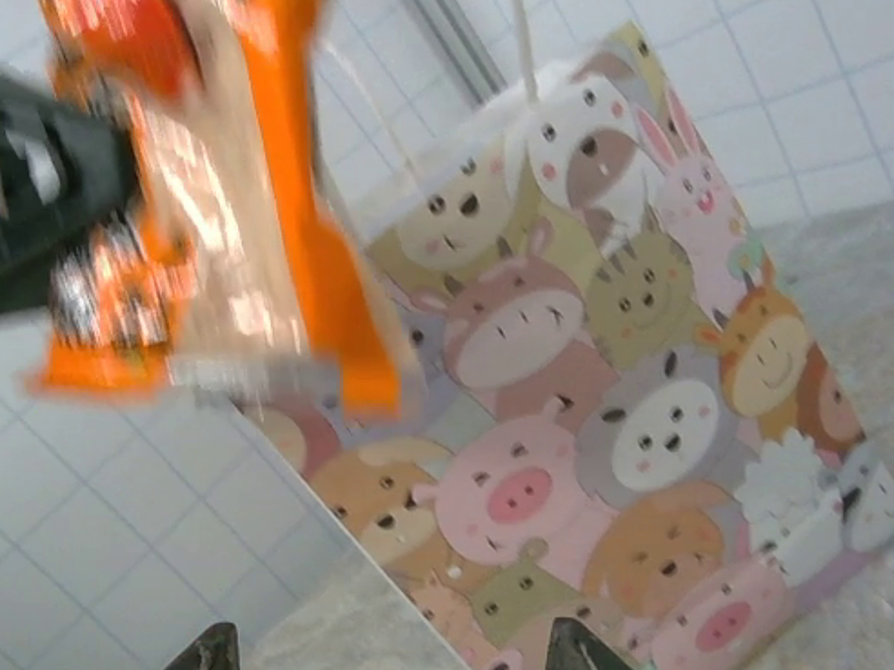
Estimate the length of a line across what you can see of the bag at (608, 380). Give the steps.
True size: about 19.6 cm
Edges: (382, 565), (765, 253)
Size in pixels = sqrt((765 - 382)^2 + (565 - 253)^2) = 494 px
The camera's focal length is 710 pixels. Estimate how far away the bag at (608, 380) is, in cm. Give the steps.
Distance from the camera = focal length * true size / size in pixels = 710 * 19.6 / 494 = 28.2 cm
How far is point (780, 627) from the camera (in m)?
0.327
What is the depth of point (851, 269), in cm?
52.8
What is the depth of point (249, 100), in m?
0.104
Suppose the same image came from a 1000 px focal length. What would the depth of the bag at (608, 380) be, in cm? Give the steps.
Distance from the camera = focal length * true size / size in pixels = 1000 * 19.6 / 494 = 39.7 cm
